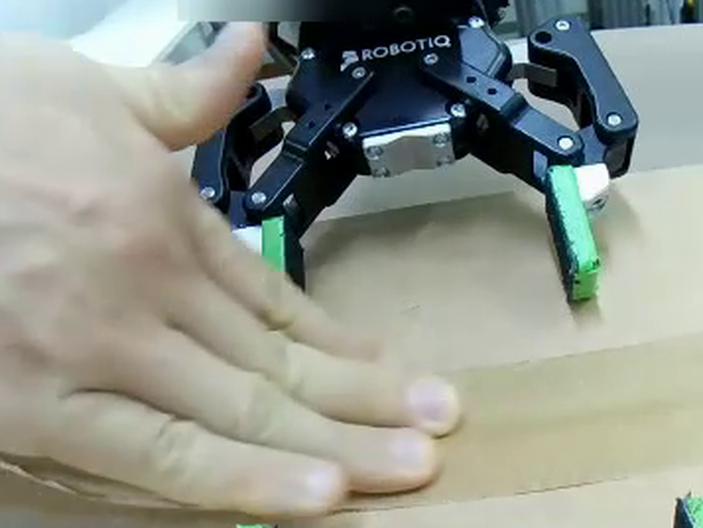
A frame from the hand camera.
The range from the camera to pixel column 132, row 268 is 14.6 cm.
The range from the camera to pixel column 215, row 463 is 15.0 cm.
The range from the camera to pixel column 637, row 261 is 21.8 cm.
The range from the camera to pixel column 105, row 259 is 14.1 cm.
The range from the camera to pixel column 473, row 146 is 24.7 cm.
The range from the camera to pixel column 264, row 294 is 17.7 cm.
